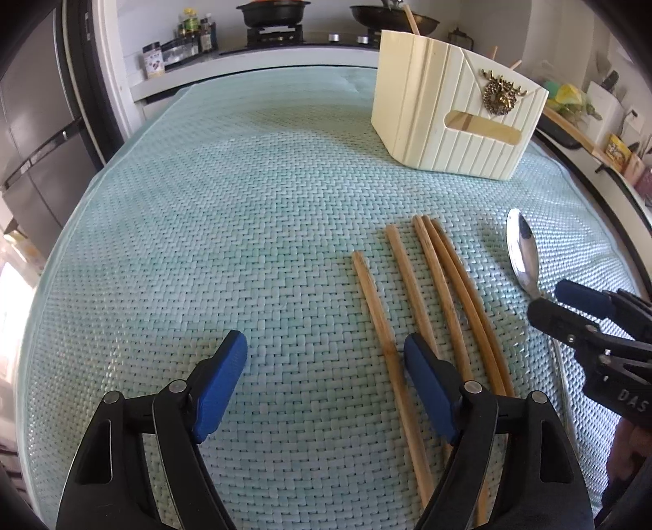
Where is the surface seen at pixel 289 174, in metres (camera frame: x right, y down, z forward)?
(-0.028, -0.079, 0.197)

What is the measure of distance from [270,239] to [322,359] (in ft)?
0.267

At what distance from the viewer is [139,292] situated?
0.130 metres

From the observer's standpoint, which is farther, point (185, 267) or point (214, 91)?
point (214, 91)

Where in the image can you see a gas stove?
(277, 34)

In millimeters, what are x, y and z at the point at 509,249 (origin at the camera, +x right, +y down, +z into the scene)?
(130, -14, 142)

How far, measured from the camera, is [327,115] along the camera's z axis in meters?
0.274

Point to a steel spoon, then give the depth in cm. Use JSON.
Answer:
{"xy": [522, 252], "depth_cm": 13.9}

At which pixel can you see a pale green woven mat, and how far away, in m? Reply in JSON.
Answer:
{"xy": [243, 203], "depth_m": 0.175}

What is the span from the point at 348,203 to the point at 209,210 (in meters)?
0.104

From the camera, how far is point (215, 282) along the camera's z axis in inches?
5.40

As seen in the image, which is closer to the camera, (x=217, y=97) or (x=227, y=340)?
(x=227, y=340)

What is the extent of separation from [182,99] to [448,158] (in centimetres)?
50.4

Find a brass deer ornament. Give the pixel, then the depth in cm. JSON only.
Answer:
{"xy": [502, 93], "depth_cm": 12.7}

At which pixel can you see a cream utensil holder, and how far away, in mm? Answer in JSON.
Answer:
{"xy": [448, 122], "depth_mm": 165}

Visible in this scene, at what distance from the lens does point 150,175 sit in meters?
0.205

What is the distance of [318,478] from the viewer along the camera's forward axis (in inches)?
3.21

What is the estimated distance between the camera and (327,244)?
155mm

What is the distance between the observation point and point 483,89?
13.2 centimetres

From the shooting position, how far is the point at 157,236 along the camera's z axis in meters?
0.157

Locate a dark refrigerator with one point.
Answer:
(37,122)

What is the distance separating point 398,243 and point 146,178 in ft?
0.818

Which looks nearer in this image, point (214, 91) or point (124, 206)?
point (124, 206)
